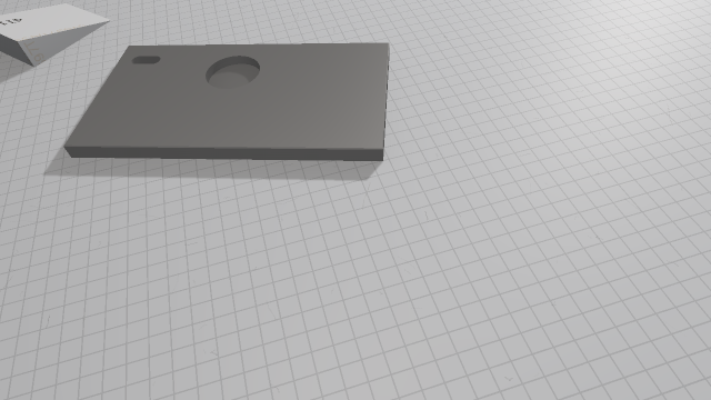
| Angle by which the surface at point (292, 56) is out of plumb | 90° |
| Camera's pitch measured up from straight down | 40° |
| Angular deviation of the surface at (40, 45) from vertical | 0° |
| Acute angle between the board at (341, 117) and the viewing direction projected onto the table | 81° |
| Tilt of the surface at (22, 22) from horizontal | 17° |
